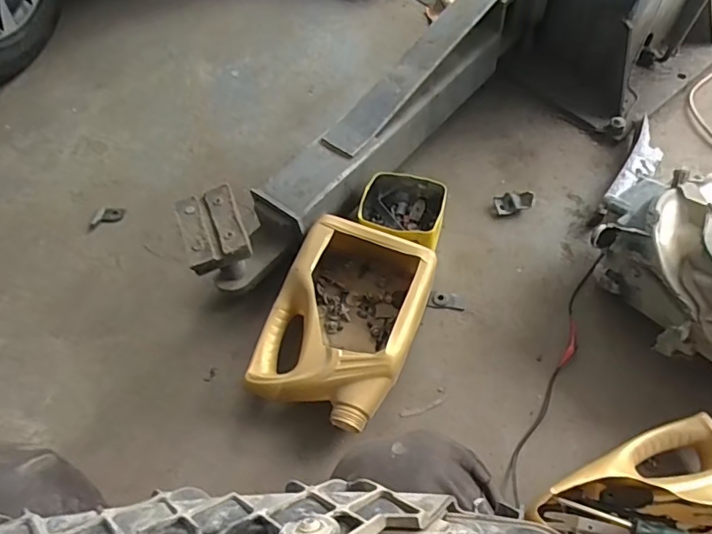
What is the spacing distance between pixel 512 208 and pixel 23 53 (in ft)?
3.642

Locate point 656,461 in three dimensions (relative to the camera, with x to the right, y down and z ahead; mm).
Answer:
(404, 262, 666)

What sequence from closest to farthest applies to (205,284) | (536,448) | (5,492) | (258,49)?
(5,492) < (536,448) < (205,284) < (258,49)

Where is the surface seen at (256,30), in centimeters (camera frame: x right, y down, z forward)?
(-23.8, -57.4, 127.6)

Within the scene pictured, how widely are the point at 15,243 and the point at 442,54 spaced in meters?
0.836

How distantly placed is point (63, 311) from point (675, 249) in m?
0.921

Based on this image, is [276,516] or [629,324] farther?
[629,324]

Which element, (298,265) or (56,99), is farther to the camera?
(56,99)

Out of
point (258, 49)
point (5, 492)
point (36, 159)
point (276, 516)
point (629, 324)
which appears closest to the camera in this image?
point (276, 516)

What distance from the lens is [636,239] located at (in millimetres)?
680

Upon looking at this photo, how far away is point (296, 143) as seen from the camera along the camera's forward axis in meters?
1.090

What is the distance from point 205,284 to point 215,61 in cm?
62.4

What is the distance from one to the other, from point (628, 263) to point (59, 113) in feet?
3.752

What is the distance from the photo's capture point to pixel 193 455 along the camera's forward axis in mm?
719

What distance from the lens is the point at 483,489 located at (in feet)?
1.136

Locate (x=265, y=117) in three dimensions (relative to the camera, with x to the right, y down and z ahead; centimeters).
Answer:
(-18.8, -31.3, 110.3)

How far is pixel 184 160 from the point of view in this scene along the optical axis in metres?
1.059

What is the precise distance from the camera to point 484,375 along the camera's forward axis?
0.771 m

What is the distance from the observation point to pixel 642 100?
3.480 feet

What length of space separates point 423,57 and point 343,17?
1.537 feet

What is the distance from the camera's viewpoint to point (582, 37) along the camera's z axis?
3.330ft

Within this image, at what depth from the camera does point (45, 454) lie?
14.54 inches

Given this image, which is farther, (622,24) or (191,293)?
(622,24)
